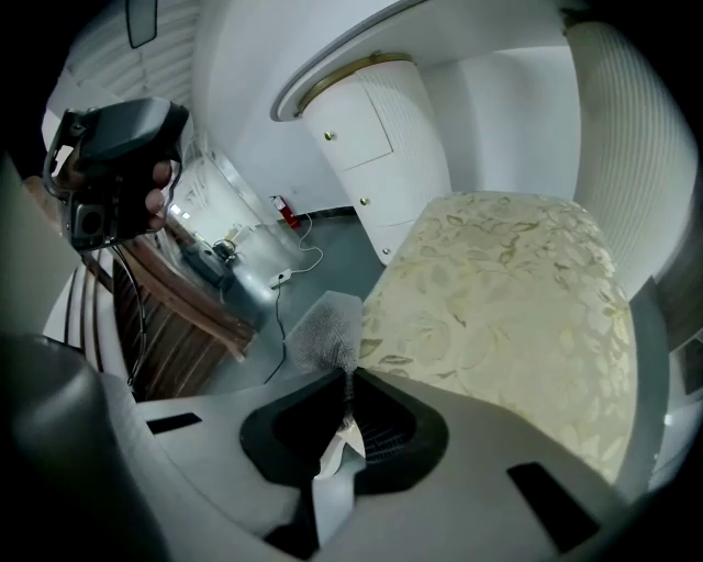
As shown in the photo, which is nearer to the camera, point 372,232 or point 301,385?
point 301,385

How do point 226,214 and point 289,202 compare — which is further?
point 226,214

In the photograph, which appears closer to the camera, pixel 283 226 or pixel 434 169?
pixel 434 169

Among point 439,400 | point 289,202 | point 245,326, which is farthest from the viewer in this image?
point 289,202

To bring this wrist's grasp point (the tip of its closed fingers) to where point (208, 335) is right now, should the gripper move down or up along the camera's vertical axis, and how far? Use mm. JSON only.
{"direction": "down", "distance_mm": 284}

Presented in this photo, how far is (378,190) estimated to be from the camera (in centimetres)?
46.4

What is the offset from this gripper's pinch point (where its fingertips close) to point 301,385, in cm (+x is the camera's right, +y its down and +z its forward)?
(-2.0, 0.4, -2.5)

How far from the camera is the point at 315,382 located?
0.285 ft

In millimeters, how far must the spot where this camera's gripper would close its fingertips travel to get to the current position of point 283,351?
784

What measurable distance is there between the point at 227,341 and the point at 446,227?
3.736 feet

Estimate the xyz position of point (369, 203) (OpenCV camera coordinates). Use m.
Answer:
(0.066, -0.267, 0.518)

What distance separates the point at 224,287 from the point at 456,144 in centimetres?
249.1

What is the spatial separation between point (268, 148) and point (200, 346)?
5.907ft

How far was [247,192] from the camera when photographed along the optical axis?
2.46 meters

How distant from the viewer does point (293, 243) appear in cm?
166.3

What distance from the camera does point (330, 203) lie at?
1.48m

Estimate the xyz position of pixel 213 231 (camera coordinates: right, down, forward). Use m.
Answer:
(-3.280, -1.270, 3.243)

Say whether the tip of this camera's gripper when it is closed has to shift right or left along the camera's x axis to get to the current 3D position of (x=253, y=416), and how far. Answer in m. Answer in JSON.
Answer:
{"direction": "left", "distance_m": 0.031}

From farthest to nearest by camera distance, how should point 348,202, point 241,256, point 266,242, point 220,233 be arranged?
point 220,233, point 241,256, point 266,242, point 348,202

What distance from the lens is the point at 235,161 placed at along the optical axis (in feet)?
5.93

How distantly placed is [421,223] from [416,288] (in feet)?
0.37

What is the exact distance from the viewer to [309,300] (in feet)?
3.10

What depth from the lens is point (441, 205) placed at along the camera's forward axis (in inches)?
8.00

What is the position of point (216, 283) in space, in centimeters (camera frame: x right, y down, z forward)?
(-162.0, 0.2, 171.0)

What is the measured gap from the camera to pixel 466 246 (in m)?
0.14

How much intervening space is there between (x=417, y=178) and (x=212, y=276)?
2.27 m

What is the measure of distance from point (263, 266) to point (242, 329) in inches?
37.89
